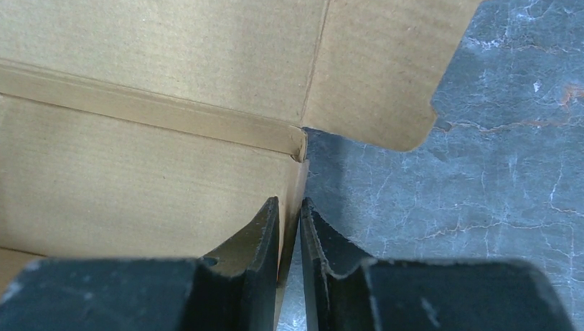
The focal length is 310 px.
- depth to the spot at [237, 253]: 8 centimetres
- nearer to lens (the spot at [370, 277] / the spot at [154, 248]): the spot at [370, 277]
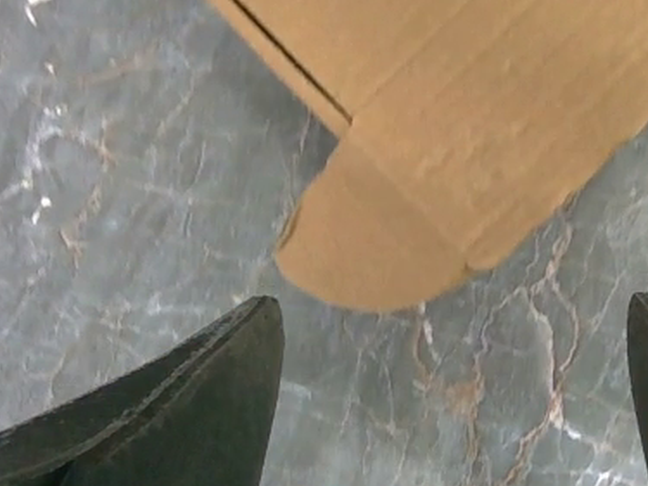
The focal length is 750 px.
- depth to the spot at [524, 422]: 21 centimetres
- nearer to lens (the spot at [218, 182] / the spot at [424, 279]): the spot at [424, 279]
